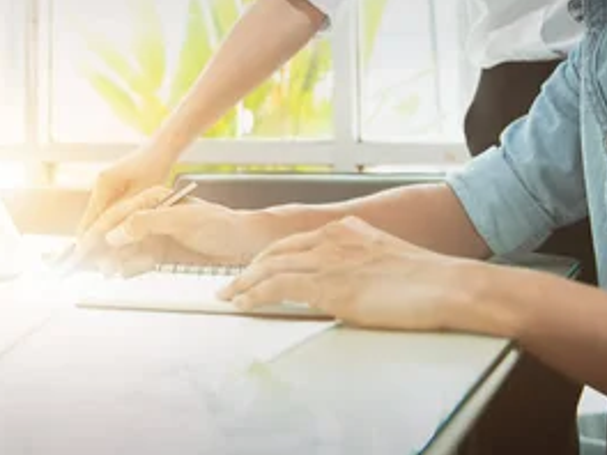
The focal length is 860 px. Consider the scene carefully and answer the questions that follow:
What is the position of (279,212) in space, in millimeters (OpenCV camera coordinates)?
(-34, -20, 1164)

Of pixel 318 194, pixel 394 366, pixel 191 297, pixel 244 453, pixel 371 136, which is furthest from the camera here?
pixel 371 136

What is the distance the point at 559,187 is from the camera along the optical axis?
111cm

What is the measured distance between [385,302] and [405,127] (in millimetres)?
2154

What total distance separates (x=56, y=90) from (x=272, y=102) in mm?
916

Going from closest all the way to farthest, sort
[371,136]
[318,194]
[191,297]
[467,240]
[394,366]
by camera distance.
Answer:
1. [394,366]
2. [191,297]
3. [467,240]
4. [318,194]
5. [371,136]

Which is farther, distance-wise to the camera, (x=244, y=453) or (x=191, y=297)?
(x=191, y=297)

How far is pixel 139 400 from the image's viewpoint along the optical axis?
50 centimetres

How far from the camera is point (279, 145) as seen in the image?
114 inches

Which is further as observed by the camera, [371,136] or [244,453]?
[371,136]

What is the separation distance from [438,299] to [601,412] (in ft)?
3.21

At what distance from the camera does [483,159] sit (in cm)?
117

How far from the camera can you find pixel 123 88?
3059 millimetres

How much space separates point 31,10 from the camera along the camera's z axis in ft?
10.4

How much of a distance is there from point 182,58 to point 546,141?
2049mm

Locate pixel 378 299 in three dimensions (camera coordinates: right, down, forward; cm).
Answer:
(6, 6, 74)

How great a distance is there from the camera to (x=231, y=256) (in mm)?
1121

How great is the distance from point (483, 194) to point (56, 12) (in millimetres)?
2474

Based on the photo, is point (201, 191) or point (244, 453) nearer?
point (244, 453)

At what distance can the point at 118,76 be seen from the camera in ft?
10.0

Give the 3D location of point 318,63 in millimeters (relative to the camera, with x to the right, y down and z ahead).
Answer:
(45, -539, 2836)

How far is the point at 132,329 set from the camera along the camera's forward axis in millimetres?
727

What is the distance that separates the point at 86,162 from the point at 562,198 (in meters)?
2.34
